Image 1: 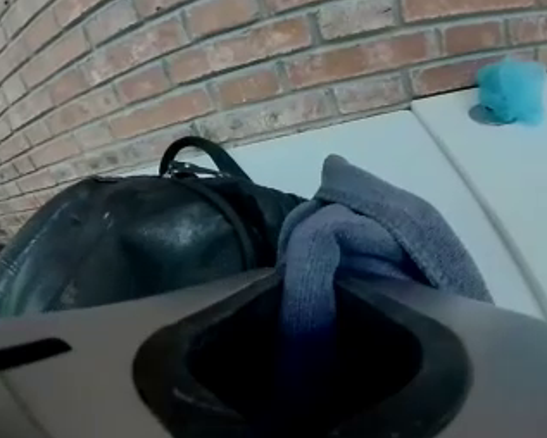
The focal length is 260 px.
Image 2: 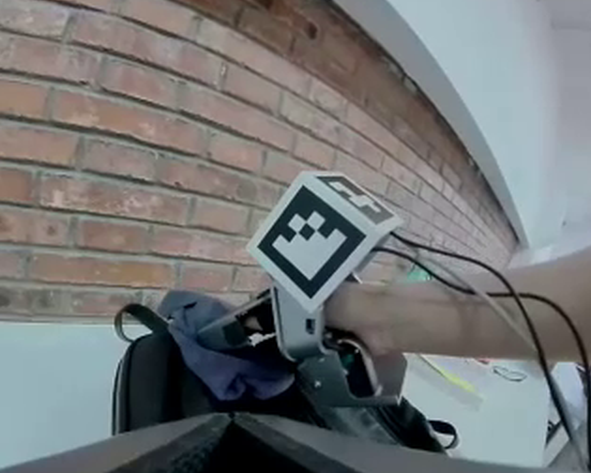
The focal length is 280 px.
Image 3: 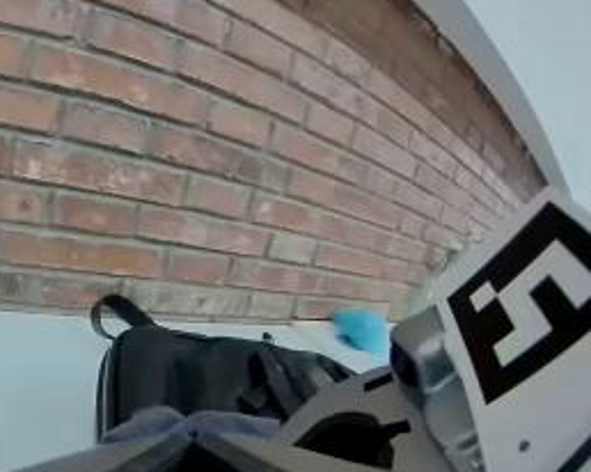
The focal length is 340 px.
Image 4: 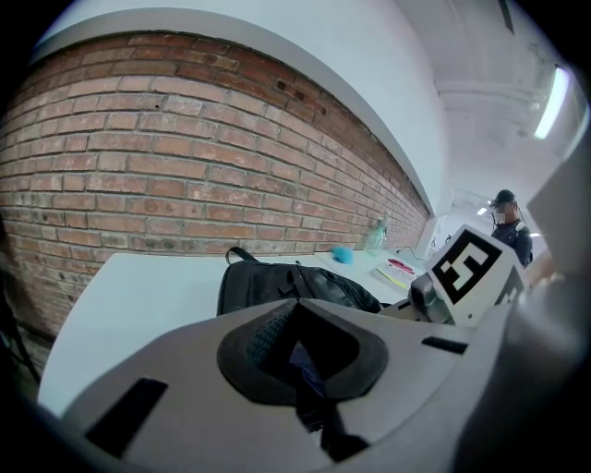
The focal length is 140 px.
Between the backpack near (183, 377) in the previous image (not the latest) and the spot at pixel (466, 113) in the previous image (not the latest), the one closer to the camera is the backpack near (183, 377) in the previous image (not the latest).
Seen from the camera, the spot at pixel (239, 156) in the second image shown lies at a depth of 495mm.
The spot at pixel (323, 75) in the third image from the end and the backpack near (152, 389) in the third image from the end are 627mm apart.
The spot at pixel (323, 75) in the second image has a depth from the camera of 575mm.
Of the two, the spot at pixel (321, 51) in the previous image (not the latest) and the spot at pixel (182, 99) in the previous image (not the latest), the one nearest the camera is the spot at pixel (182, 99) in the previous image (not the latest).
